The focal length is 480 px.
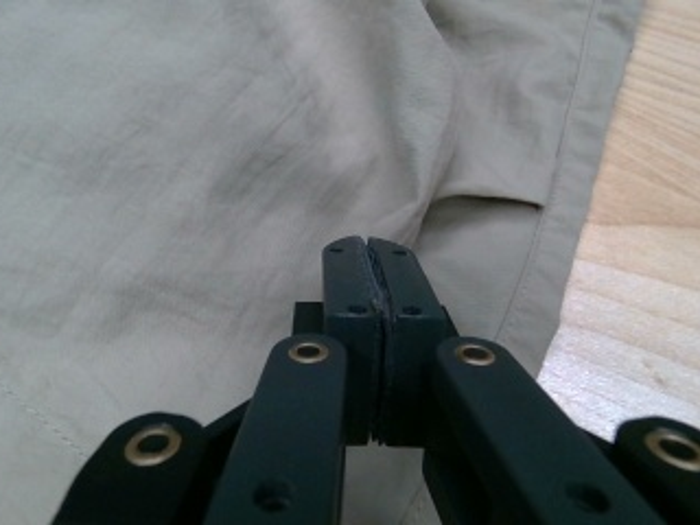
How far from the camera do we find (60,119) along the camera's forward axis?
0.441ft

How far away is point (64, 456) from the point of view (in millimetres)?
87

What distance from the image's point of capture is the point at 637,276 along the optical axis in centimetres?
12.7

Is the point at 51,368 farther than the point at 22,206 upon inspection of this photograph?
No

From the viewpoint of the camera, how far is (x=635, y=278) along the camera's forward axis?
0.13 metres

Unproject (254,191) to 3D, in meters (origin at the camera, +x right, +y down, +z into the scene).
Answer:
(-0.024, -0.018, 0.118)

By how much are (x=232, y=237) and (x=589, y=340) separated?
90mm

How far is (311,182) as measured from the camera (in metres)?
0.12

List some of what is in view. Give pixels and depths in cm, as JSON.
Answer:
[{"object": "shorts", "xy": [134, 197], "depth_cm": 11.7}]

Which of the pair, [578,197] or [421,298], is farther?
[578,197]

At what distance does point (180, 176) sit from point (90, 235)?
0.085 ft

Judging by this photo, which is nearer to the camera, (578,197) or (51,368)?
(51,368)

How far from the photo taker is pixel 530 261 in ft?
0.34

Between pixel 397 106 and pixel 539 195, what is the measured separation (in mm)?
42

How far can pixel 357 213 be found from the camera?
0.11m

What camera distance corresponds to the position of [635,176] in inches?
5.56

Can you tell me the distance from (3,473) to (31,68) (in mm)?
127

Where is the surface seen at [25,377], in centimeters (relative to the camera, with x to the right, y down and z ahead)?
(-6.7, 2.4, 9.4)
